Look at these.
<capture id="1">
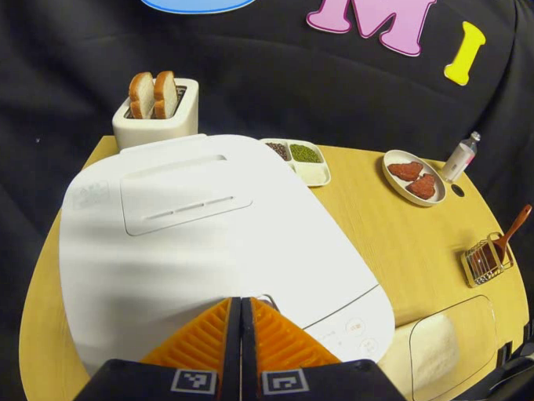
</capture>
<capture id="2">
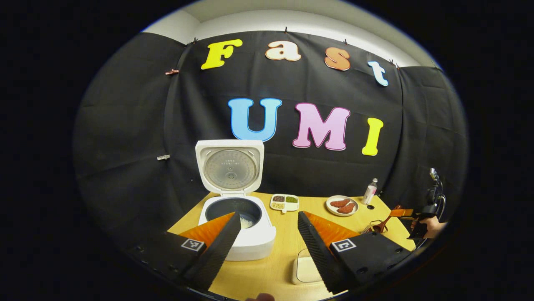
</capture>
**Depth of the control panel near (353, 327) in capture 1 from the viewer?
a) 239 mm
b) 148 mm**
b

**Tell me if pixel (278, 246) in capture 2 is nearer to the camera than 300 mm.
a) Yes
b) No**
b

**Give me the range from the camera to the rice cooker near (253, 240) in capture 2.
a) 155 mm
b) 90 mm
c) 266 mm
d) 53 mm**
c

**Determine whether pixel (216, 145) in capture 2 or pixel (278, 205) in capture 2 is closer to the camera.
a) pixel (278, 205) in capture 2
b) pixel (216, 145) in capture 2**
b

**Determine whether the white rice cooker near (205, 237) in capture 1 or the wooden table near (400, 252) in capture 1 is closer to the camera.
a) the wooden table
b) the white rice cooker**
b

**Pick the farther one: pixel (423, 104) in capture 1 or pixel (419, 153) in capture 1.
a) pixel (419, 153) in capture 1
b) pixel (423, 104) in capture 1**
a

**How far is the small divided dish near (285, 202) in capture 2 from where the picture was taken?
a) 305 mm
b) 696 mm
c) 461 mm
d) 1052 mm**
b

